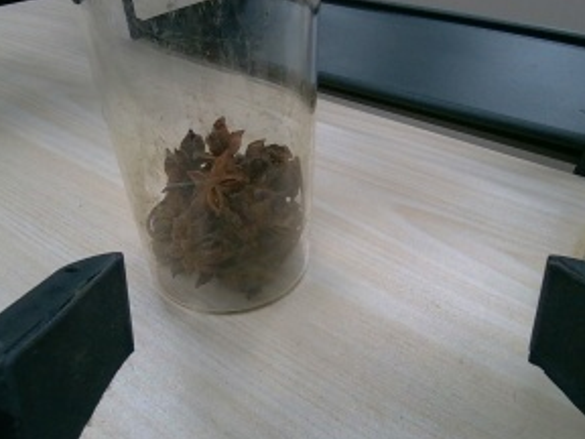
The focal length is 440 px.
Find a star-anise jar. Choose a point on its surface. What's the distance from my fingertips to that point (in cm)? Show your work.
Where the fingertips would meet: at (322, 265), depth ≈ 11.2 cm
Star-anise jar: at (212, 157), depth ≈ 12.3 cm
Ahead = object depth - fingertip depth = 12.3 - 11.2 = 1.1 cm
Right of the fingertips ≈ -3.0 cm
Down from the fingertips ≈ -2.9 cm
Distance = √(ahead² + right² + down²) = √(1.1² + (-3.0)² + (-2.9)²) = 4.3 cm
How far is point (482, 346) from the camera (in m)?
0.15
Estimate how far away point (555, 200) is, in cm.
21.3
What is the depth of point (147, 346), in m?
0.15
